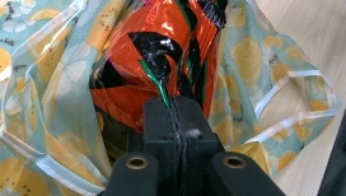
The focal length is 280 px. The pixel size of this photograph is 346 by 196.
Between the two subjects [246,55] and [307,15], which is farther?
[307,15]

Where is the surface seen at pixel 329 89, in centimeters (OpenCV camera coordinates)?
(18.6, -1.0, 34.9)

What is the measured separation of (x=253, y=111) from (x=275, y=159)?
0.05 metres

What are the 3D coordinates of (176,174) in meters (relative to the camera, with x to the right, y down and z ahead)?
(0.001, 0.022, 0.082)

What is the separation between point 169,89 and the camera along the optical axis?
0.371 ft

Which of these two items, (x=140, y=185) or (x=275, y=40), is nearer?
(x=140, y=185)

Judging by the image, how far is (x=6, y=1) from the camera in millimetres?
346

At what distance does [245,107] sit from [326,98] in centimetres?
11.5

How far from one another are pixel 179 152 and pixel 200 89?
7.4 centimetres

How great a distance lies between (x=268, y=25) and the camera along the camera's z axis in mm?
388

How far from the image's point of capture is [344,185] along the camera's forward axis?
1.123ft

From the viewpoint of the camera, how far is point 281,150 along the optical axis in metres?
0.30

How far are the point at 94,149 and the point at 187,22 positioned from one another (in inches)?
3.12

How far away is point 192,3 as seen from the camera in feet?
0.44

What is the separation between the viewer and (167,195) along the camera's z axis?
0.08 m

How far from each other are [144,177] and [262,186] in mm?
27

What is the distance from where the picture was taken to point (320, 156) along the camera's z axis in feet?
1.00

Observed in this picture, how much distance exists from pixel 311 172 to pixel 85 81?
25.5 cm

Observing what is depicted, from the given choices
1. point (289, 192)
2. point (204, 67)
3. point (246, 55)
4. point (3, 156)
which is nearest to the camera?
point (204, 67)

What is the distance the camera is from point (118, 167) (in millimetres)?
69

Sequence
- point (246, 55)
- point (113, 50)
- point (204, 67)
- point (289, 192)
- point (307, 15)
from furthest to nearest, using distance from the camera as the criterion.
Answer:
point (307, 15) → point (246, 55) → point (289, 192) → point (204, 67) → point (113, 50)

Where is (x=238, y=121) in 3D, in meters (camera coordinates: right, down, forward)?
(0.067, 0.024, 0.294)
